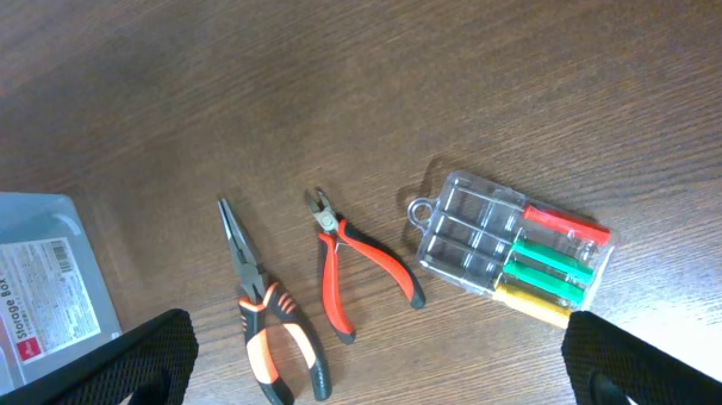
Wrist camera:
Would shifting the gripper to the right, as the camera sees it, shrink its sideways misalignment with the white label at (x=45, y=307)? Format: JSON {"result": "no"}
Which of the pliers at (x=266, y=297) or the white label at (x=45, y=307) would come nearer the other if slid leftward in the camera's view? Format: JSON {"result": "the pliers"}
